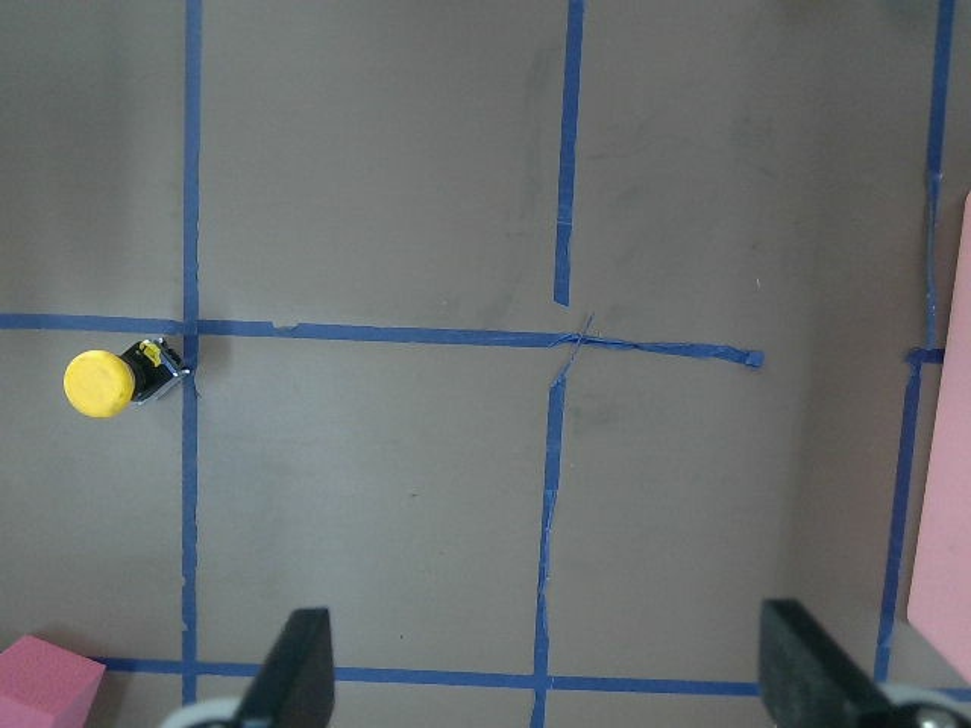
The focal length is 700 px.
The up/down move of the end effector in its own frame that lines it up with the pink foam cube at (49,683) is 17.6 cm down.
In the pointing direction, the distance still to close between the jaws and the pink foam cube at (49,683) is 27.0 cm.
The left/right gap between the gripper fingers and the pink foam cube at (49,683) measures 29.7 cm to the left.
